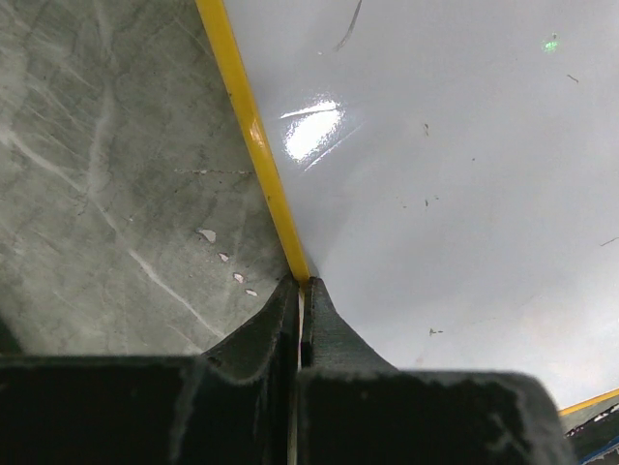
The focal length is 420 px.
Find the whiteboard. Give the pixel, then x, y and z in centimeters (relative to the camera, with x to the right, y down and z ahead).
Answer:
(494, 174), at (6.4, -2.0, 14.2)

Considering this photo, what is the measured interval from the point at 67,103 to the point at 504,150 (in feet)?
0.420

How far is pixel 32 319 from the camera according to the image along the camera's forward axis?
137 millimetres

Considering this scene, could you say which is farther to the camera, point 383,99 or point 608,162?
point 608,162

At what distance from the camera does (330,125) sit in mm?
120

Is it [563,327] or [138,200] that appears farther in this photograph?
[563,327]

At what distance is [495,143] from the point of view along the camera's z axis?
135mm

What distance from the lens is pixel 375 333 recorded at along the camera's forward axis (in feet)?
0.589

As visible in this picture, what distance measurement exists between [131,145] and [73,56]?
0.078 ft

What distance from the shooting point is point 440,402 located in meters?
0.032

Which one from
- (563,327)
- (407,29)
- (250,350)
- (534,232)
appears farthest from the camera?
(563,327)

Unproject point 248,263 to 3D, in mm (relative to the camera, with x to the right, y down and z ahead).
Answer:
(-21, 10, 142)

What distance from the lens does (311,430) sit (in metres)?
0.031

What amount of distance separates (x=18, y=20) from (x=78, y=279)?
73 millimetres

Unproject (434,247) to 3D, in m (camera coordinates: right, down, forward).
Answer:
(0.047, 0.006, 0.157)

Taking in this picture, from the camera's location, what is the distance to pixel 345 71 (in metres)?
0.111

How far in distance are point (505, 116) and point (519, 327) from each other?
117mm

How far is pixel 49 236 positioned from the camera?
12.1 centimetres

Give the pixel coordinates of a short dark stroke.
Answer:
[357, 11]
